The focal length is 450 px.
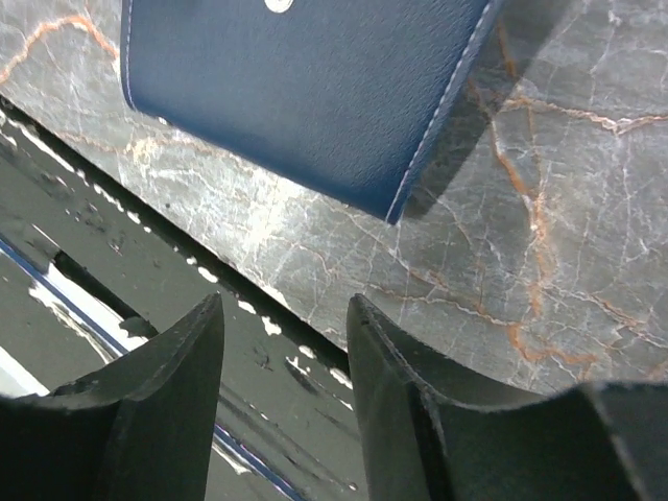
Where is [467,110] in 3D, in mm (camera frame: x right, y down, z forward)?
(39, -42, 139)

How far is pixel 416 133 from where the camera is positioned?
11.9 centimetres

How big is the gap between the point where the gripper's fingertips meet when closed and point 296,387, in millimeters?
48

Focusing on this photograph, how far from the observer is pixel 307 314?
0.558 feet

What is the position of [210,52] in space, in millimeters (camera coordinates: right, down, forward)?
(-37, -59, 132)

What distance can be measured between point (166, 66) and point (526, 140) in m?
0.112

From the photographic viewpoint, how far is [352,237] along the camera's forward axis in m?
0.158

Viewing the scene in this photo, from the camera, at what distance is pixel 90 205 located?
190mm

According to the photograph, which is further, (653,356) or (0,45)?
(0,45)

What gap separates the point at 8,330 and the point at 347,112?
21.2 cm

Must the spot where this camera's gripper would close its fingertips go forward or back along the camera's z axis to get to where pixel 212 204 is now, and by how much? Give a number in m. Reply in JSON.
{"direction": "forward", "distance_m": 0.023}

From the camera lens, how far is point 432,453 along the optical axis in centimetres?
6.3

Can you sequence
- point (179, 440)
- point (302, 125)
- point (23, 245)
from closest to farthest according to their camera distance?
1. point (179, 440)
2. point (302, 125)
3. point (23, 245)

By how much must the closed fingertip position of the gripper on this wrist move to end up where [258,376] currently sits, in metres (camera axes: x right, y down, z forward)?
(-0.015, 0.034, 0.034)

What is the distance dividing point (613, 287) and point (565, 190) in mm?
32

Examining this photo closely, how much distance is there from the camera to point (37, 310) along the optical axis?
8.21 inches

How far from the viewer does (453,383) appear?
0.079m

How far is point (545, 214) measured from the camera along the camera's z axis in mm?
140

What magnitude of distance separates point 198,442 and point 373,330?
0.161 feet

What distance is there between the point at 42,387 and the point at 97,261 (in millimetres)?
84

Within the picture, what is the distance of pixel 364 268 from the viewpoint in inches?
6.28

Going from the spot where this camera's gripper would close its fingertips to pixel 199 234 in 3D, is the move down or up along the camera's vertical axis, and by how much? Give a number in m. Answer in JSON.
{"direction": "up", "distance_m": 0.024}

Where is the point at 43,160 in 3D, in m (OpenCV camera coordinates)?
(-0.132, -0.041, 0.192)

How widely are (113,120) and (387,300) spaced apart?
13.1 cm

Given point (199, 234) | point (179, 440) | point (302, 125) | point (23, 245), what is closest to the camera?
point (179, 440)

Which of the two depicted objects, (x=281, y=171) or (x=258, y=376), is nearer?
(x=281, y=171)

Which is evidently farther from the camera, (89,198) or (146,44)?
(89,198)
